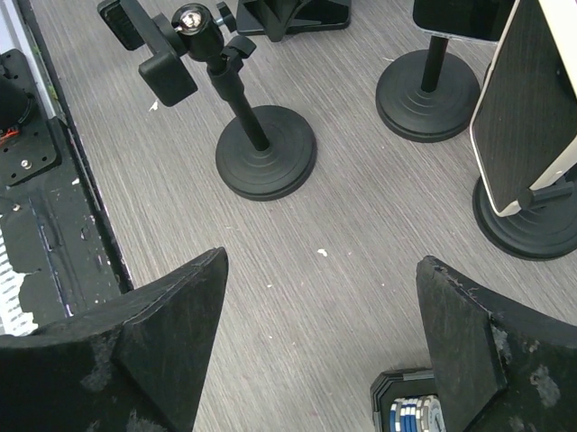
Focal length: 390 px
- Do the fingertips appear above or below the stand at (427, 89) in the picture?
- Below.
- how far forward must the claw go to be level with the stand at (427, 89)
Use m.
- 0.285 m.
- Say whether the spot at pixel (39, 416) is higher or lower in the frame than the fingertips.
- Lower.
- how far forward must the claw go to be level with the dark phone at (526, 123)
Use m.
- 0.079 m.
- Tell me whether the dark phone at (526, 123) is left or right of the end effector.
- Right.
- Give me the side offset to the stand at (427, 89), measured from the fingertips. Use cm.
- 10.8 cm right.
